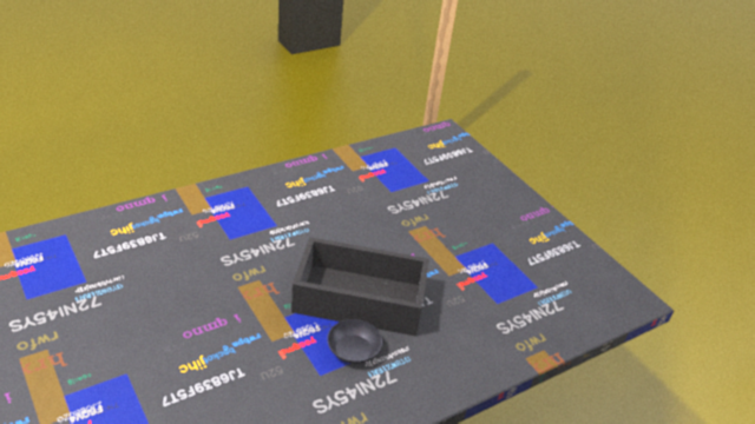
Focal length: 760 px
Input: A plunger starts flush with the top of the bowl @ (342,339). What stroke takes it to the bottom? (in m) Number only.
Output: 0.02
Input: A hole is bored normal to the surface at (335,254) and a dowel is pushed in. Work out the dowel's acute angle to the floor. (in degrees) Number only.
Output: 0
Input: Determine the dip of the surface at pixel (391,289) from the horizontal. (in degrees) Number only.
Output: 0
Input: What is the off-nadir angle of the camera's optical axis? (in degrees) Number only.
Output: 51
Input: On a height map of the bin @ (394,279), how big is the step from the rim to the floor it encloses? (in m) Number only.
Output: 0.05
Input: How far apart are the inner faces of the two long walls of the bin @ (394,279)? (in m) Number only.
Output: 0.09
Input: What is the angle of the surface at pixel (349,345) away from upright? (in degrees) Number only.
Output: 90
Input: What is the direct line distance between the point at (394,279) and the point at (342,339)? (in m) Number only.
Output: 0.15
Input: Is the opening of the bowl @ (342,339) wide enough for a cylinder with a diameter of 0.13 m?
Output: no
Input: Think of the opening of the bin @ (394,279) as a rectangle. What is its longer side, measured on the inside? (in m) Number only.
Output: 0.18
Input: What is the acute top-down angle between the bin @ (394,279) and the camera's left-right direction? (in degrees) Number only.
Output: 9
